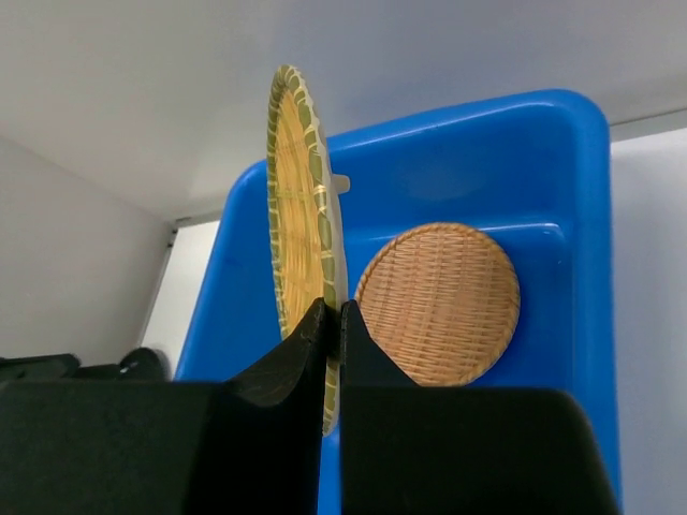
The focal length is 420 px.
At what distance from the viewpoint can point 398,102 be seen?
17.85 inches

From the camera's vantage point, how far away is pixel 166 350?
0.67 metres

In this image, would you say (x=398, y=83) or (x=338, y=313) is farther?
(x=398, y=83)

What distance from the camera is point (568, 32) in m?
0.35

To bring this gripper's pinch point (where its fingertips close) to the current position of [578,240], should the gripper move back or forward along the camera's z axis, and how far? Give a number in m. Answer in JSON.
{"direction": "forward", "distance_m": 0.108}

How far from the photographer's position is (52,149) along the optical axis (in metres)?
0.65

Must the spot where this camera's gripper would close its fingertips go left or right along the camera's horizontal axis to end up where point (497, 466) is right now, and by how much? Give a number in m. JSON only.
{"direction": "right", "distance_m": 0.016}

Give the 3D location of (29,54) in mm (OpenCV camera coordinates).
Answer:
(-359, -222, 463)

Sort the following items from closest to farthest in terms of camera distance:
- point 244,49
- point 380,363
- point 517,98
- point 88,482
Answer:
point 88,482, point 380,363, point 517,98, point 244,49

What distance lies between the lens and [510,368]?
377mm

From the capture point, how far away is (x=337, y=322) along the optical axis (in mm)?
117

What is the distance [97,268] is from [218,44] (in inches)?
20.10

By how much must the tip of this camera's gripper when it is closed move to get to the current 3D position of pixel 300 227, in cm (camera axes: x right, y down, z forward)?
(-2.1, -3.2, 6.5)

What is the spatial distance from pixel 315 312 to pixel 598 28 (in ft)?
1.20

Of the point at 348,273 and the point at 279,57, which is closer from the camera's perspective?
the point at 279,57

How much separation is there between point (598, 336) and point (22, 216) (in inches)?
30.82

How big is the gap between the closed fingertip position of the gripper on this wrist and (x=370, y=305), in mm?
319

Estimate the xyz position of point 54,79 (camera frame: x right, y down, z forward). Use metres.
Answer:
(-0.357, -0.208, 0.497)

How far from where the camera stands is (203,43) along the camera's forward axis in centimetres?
41.4

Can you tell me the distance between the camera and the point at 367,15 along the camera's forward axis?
36.2 centimetres

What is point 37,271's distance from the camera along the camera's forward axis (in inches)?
26.02

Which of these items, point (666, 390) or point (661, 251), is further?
point (661, 251)

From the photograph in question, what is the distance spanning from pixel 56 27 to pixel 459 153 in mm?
421

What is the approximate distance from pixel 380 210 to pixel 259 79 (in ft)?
0.63

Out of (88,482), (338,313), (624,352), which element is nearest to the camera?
(88,482)

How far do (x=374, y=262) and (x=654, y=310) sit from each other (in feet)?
0.87

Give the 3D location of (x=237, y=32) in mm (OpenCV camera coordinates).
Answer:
(-110, -211, 397)
